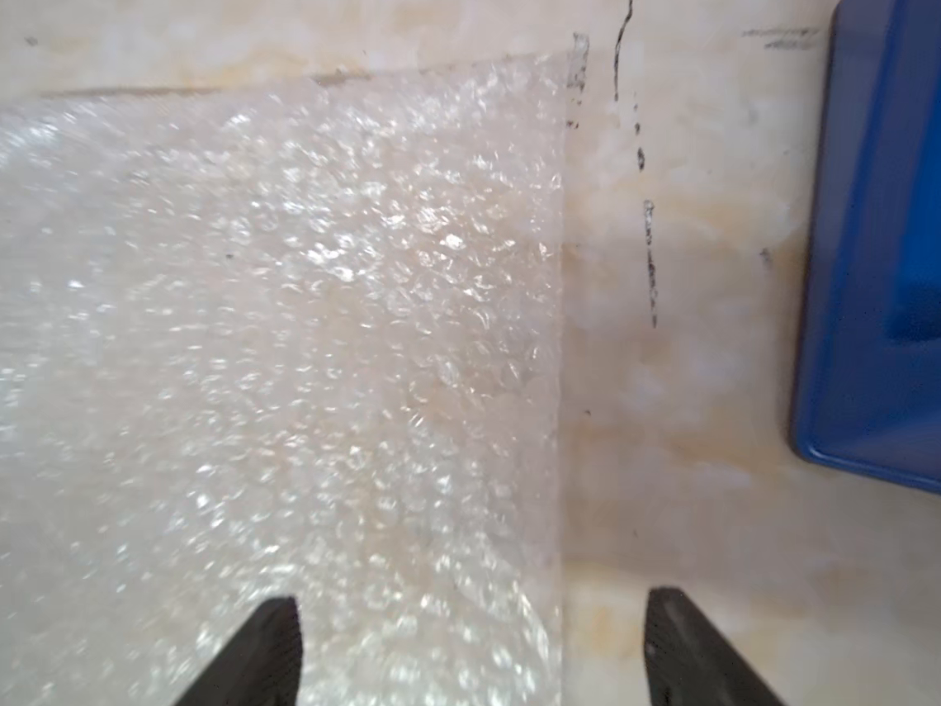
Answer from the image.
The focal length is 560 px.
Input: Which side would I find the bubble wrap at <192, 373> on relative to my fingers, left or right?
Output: left
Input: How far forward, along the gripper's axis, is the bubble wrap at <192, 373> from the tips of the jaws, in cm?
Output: 11.0
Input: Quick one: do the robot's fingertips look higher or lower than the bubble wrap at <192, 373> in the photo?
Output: lower
